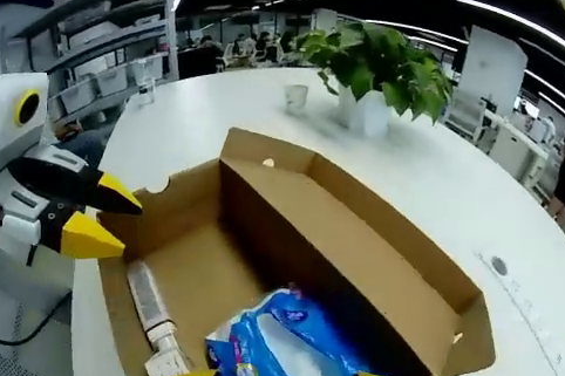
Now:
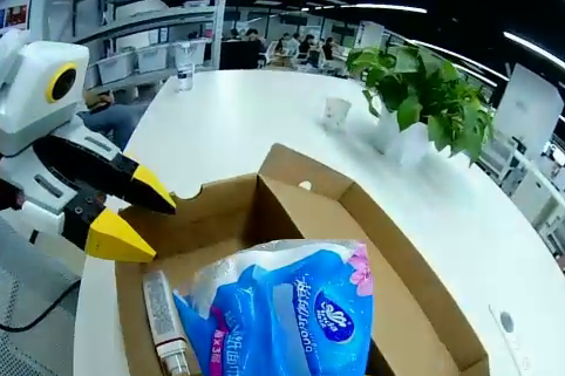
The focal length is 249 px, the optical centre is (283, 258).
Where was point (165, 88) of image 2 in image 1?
[129, 105]
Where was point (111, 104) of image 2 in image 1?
[80, 132]
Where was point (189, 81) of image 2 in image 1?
[150, 94]
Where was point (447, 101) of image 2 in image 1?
[398, 66]
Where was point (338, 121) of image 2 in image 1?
[299, 105]
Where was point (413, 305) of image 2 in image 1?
[394, 256]
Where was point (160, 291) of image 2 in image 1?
[144, 281]
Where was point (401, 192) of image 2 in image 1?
[369, 160]
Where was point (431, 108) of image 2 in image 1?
[384, 75]
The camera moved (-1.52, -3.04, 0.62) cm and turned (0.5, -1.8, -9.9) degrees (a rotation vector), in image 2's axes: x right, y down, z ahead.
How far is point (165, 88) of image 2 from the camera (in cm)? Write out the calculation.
Same point in image 1: (129, 105)
Lens distortion: too large to triangulate
Depth ~ 79.6 cm
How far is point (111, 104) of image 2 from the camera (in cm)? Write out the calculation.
Same point in image 1: (80, 132)
Lens distortion: too large to triangulate
Depth ~ 119.4 cm
